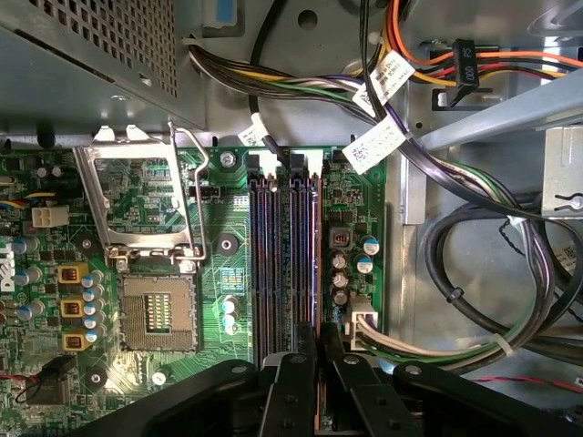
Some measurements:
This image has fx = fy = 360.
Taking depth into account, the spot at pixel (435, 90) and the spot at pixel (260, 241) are 0.11 m apart.
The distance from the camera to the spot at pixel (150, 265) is 0.19 m.
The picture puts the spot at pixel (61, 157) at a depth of 0.18 m.
